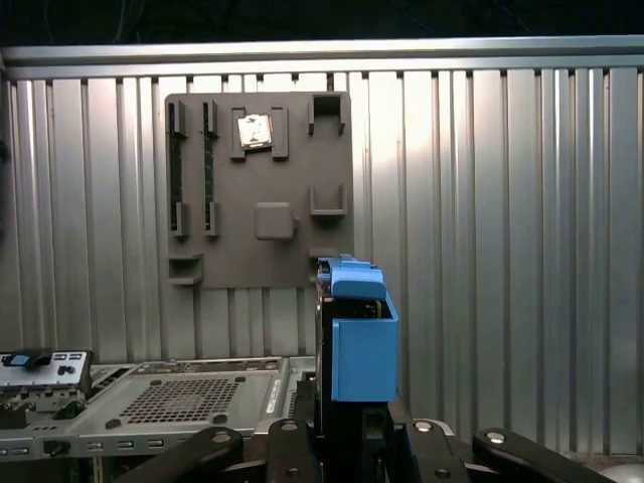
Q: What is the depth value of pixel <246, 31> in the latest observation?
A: 126.0 cm
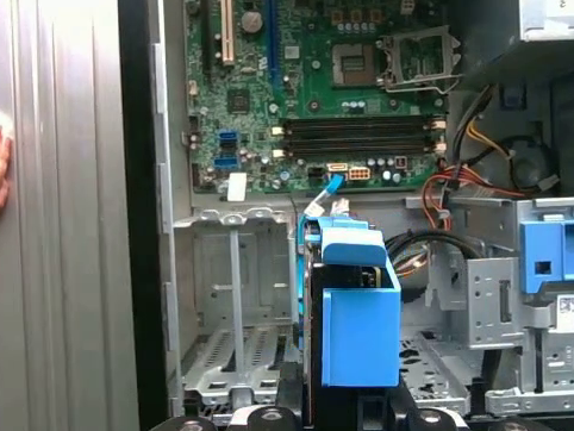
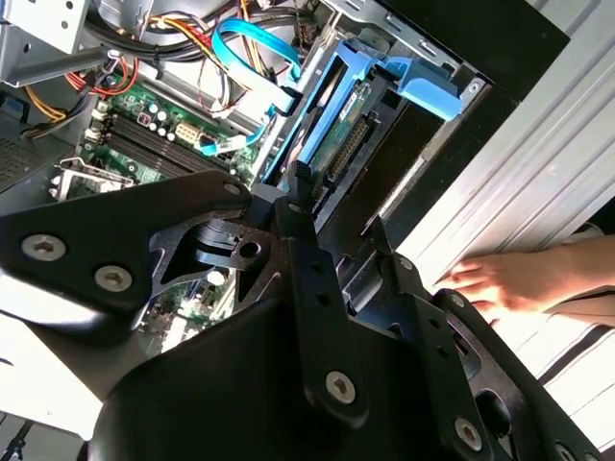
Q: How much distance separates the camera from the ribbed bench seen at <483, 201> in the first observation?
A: 45.8 cm
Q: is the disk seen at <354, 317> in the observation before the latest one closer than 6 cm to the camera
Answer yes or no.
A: no
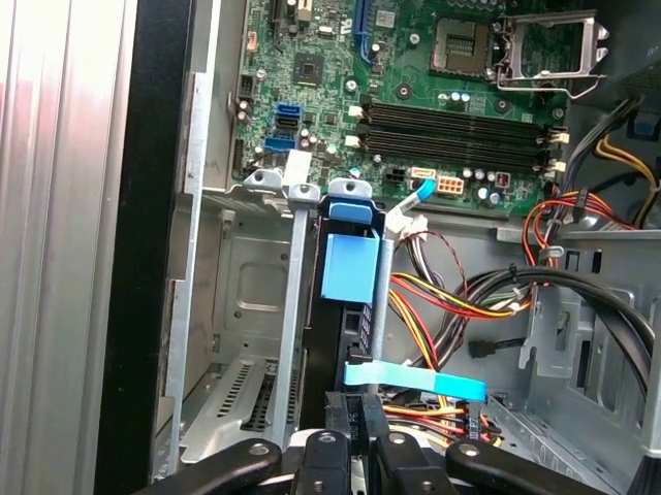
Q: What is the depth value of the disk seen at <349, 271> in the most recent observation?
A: 16.2 cm
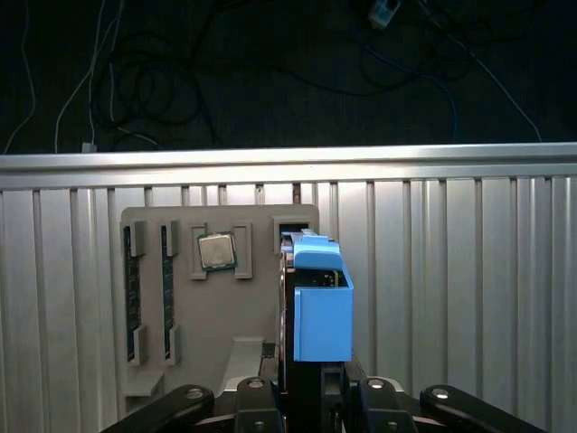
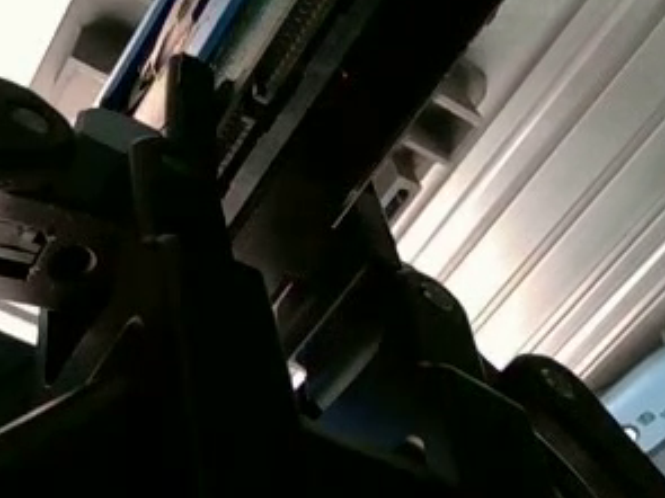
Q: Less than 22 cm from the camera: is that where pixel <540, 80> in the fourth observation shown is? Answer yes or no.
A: no
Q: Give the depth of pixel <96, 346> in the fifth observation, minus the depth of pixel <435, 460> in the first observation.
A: 29.2 cm
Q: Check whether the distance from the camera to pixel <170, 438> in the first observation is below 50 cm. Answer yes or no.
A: yes
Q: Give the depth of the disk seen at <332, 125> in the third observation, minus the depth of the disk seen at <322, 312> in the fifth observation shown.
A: 4.9 cm
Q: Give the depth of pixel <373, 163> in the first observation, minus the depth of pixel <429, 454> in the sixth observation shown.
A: 35.4 cm
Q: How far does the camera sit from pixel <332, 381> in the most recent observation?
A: 12.6 cm
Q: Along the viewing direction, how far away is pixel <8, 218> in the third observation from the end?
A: 30.8 cm
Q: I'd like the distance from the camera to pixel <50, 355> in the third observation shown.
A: 6.2 cm
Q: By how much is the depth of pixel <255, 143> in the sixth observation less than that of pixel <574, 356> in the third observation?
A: 36.9 cm
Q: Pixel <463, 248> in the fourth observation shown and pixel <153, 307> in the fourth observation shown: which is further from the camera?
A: pixel <463, 248> in the fourth observation shown
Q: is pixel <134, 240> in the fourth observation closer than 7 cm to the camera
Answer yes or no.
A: no
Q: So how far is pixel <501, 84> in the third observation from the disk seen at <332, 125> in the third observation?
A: 10.2 cm
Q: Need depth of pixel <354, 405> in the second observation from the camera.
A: 12.7 cm
